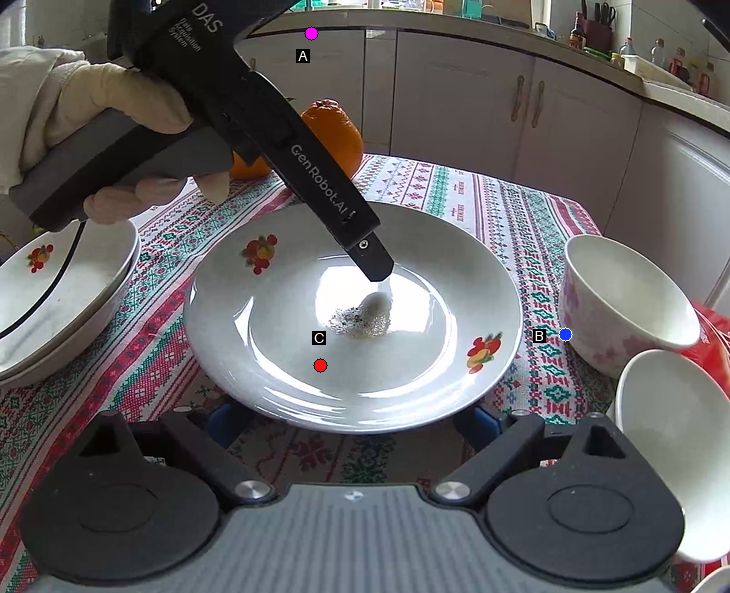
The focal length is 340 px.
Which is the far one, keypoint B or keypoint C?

keypoint B

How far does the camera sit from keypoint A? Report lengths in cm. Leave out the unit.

71.3

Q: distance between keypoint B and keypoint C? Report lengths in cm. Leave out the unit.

15.0

